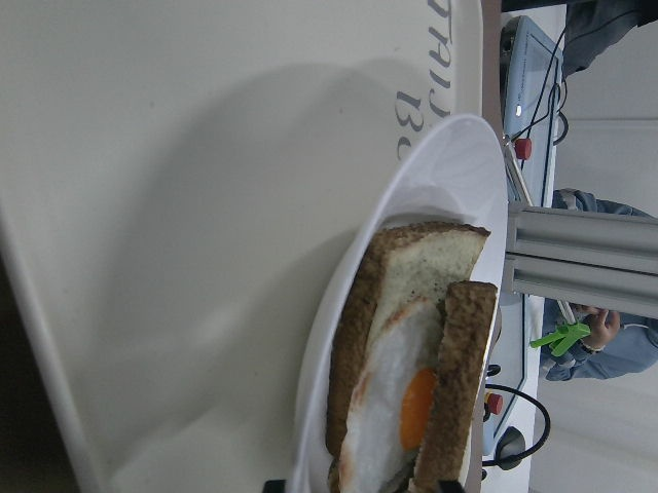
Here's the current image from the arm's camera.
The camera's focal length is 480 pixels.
In camera coordinates, the spot at (141, 473) has a depth of 6 inches.
In this image, the depth of the spot at (330, 126) is roughly 8 inches.
The image puts the spot at (126, 64) at a depth of 5 inches.
The depth of the spot at (178, 77) is 5 inches.
